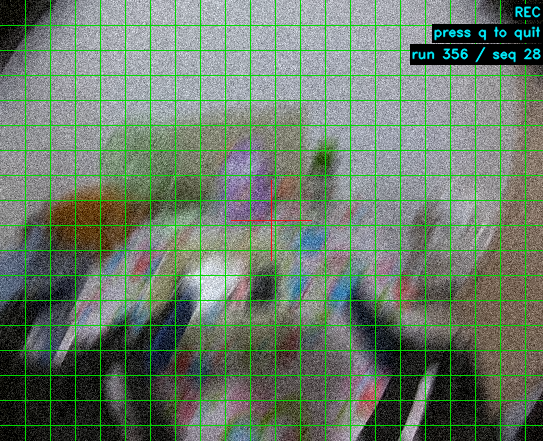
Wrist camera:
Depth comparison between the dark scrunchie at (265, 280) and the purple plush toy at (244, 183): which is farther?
purple plush toy

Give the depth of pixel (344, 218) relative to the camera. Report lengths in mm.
541

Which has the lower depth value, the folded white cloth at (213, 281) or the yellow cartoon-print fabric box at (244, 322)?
yellow cartoon-print fabric box

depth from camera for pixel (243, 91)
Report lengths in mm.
488

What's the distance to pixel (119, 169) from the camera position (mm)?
381

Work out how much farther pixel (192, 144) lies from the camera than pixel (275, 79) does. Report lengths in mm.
113

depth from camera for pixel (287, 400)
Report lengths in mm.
202

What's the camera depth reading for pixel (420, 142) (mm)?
524

